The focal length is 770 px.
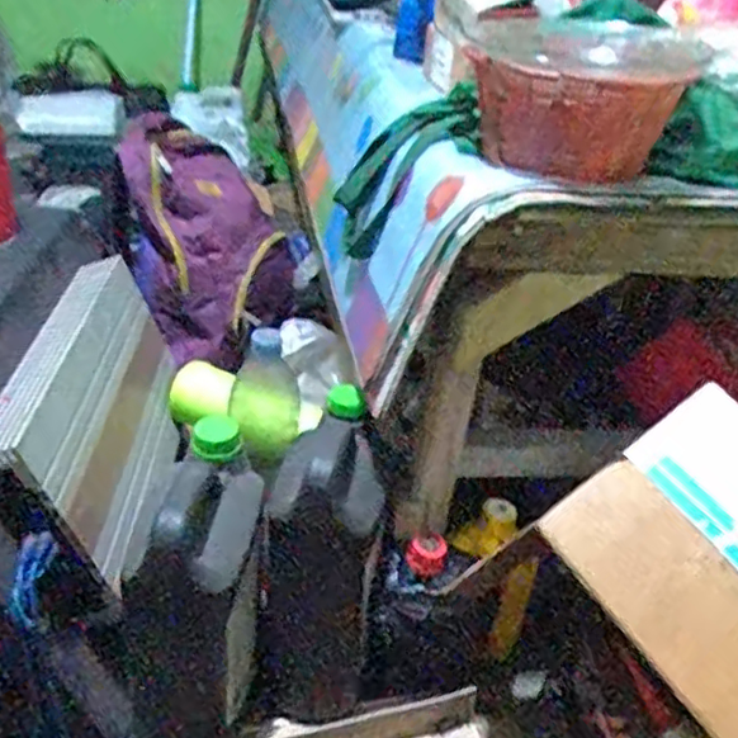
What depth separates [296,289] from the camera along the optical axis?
4.306 ft

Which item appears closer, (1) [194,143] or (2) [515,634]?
(2) [515,634]

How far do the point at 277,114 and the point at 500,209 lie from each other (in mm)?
1705

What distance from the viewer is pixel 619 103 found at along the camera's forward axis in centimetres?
62.1

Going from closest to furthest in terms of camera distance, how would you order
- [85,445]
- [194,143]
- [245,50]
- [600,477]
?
[600,477], [85,445], [194,143], [245,50]

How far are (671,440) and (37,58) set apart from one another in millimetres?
2109

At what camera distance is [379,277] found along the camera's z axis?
776 mm

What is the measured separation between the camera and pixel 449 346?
0.726 meters

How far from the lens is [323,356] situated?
41.34 inches

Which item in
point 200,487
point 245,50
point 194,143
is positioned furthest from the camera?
point 245,50

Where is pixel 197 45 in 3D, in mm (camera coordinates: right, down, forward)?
(-449, -846, 1993)

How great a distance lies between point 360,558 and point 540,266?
14.15 inches

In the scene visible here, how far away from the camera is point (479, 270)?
66.6cm

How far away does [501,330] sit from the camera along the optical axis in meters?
0.709

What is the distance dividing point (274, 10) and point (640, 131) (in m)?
1.638

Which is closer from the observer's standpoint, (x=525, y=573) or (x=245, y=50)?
(x=525, y=573)

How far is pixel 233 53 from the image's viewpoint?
205.9cm

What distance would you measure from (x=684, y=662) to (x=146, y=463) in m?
0.606

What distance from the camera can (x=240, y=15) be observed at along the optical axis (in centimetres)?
201.4

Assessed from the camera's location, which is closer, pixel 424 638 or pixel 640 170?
pixel 640 170

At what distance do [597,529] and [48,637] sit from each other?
1.757 ft

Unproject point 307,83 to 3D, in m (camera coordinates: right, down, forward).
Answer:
(-0.112, -0.519, 1.390)

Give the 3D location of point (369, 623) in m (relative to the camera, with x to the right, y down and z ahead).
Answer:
(0.001, 0.274, 0.834)
